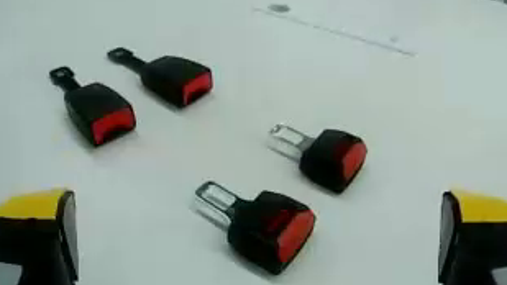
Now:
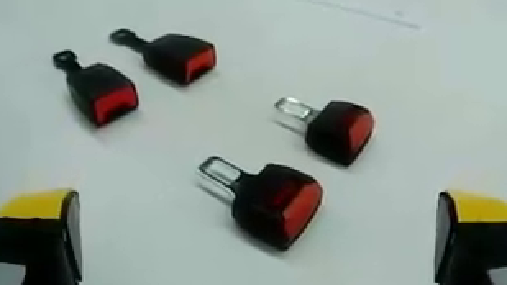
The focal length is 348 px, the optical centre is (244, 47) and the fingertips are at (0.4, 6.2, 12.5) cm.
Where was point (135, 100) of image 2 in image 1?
[132, 121]
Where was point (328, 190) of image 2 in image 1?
[321, 217]
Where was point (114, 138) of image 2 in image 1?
[110, 159]
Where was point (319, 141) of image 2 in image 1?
[312, 168]
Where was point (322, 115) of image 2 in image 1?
[316, 143]
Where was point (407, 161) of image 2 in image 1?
[399, 187]
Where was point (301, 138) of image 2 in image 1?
[295, 165]
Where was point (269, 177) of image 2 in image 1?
[264, 204]
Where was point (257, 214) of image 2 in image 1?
[252, 239]
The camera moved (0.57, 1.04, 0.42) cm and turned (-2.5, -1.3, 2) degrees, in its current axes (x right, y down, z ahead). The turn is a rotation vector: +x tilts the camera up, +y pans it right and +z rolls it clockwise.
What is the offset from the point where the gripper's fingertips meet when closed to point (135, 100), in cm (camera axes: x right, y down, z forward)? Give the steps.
Same point in image 1: (132, 121)
Lens distortion: small
Without the rotation = (132, 121) rotated by (2.5, 1.3, -2) degrees = (144, 108)
Parallax in x = 144 - 135 = 9 px, too small to triangulate
Estimated depth ~ 31.1 cm
Right of the camera ~ -10.2 cm
Down from the camera ~ 5.0 cm
From the fingertips = (right, down, depth) - fingertips = (-10.2, 5.0, 31.1) - (0.4, 6.2, 12.5) = (-10.6, -1.2, 18.6) cm
If I closed now, would that point be between the fingertips? no
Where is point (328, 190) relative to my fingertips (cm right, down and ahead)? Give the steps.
Same point in image 1: (321, 217)
Lens distortion: too large to triangulate
Estimated depth ~ 23.6 cm
Right of the camera ~ 6.3 cm
Down from the camera ~ 10.7 cm
From the fingertips = (right, down, depth) - fingertips = (6.3, 10.7, 23.6) - (0.4, 6.2, 12.5) = (5.9, 4.5, 11.1) cm
If I closed now, would that point be between the fingertips? no
